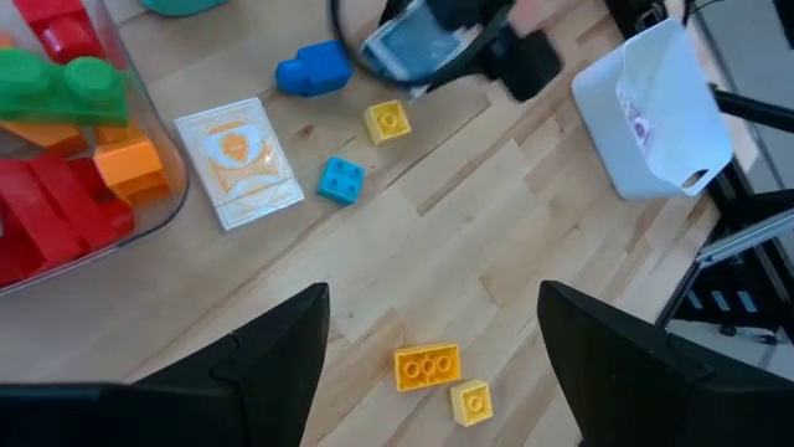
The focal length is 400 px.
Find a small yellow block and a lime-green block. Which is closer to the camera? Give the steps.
Small yellow block: pixel (387, 123), depth ≈ 37.5 cm
Lime-green block: pixel (72, 93), depth ≈ 23.1 cm
Comparison: 23.1 < 37.5
Answer: lime-green block
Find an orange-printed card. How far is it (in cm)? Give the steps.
Location: (252, 185)
Opposite edges: (215, 108), (265, 214)
Size in the image = √((265 - 215)² + (214 - 108)²) = 117 px
Physical size ≈ 8.9 cm
Distance from the camera = focal length · physical size / size in the image = 400 · 8.9 / 117 = 30.4 cm
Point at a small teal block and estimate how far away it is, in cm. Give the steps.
Location: (340, 185)
Opposite edges: (323, 173), (361, 188)
Size in the image = √((361 - 323)² + (188 - 173)²) = 41 px
Physical size ≈ 3.4 cm
Distance from the camera = focal length · physical size / size in the image = 400 · 3.4 / 41 = 33.2 cm
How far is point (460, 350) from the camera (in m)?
0.398
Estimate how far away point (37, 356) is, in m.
0.261
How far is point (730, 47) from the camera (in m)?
2.394
